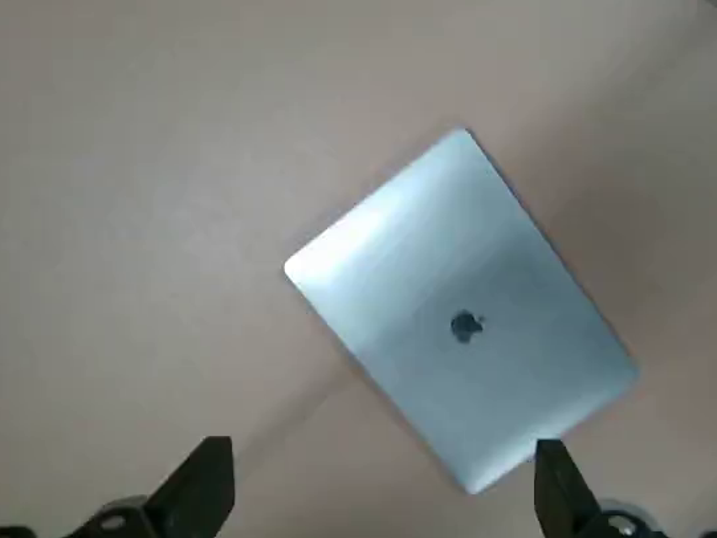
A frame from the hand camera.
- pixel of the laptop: (x=461, y=313)
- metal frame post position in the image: Not in frame
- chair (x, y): Not found
